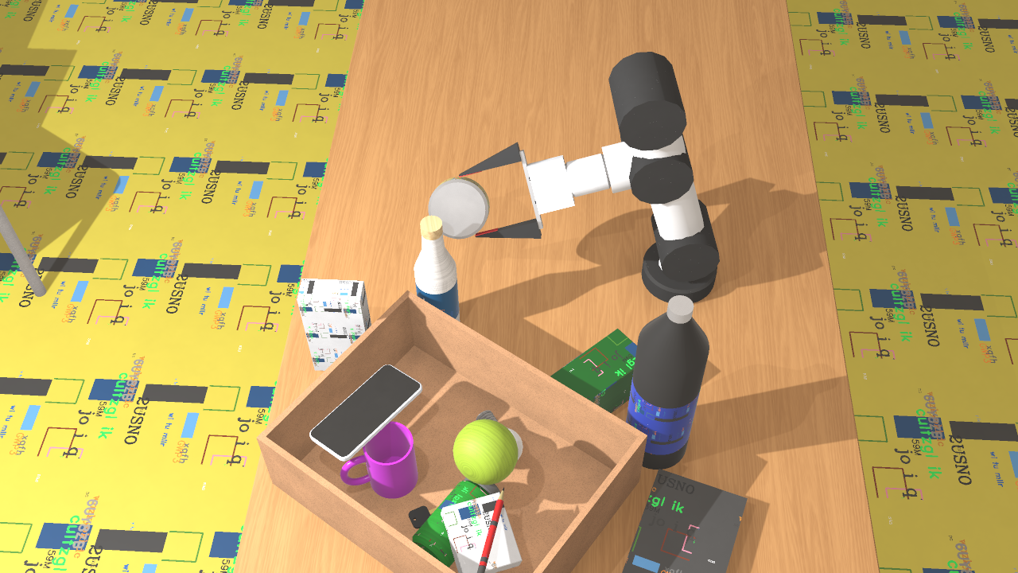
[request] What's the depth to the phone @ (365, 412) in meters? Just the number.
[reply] 1.44
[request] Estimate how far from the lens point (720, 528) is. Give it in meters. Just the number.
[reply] 1.42
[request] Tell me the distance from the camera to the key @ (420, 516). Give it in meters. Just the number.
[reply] 1.45
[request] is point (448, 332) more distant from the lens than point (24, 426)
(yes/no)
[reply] no
